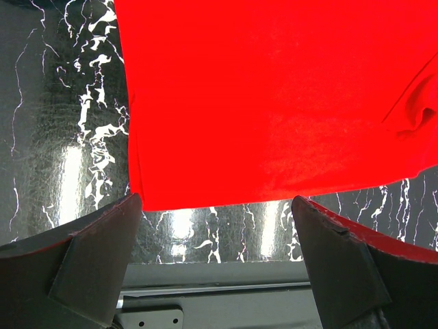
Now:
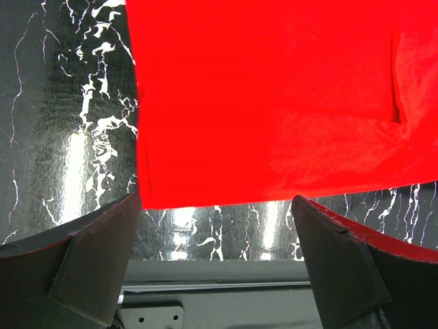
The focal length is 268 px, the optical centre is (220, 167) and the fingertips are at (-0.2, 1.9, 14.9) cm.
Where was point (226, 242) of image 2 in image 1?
[223, 245]
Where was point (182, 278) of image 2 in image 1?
[180, 282]
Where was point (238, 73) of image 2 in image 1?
[227, 79]
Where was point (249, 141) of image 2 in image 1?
[239, 144]
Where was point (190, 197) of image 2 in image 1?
[183, 198]
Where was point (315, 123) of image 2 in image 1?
[301, 125]
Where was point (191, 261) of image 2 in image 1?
[189, 264]
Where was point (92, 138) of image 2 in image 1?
[90, 146]
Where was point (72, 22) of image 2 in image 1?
[70, 37]
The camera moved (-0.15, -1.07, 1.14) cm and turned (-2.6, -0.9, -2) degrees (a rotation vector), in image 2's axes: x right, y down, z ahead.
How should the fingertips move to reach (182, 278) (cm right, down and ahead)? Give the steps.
Match in image 1: (180, 282)
Lens distortion: small
Corrected for the turn = (180, 282) rotated by (2.6, 0.9, 2) degrees = (181, 266)
Parallax in y = 266 - 278 = -12 px
Pixels from centre = 266 - 167 = 99 px
Depth = (focal length * move down - pixels from centre * move ahead) / parallax = (268 * (-1.07) - 99 * 1.14) / (-12) = (-286.76 - 112.86) / (-12) = -399.62 / (-12) = 33.3 cm
Right of the camera ≈ -4.7 cm
Down from the camera ≈ 14.0 cm
From the fingertips = (right, down, depth) - fingertips = (-4.7, 14.0, 33.3) - (-0.2, 1.9, 14.9) = (-4.5, 12.1, 18.4) cm
Between the fingers? no
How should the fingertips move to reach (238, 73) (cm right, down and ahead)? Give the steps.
Match in image 1: (227, 79)
Lens distortion: small
Corrected for the turn = (227, 79) rotated by (2.6, 0.9, 2) degrees = (235, 66)
Parallax in y = 66 - 73 = -7 px, too small to triangulate
Estimated depth ≈ 32.1 cm
Right of the camera = (x - centre x) * depth / focal length = (238 - 220) * 32.1 / 268 = 2.2 cm
Down from the camera = (y - centre y) * depth / focal length = (73 - 167) * 32.1 / 268 = -11.3 cm
From the fingertips = (right, down, depth) - fingertips = (2.2, -11.3, 32.1) - (-0.2, 1.9, 14.9) = (2.4, -13.2, 17.2) cm
Between the fingers? no
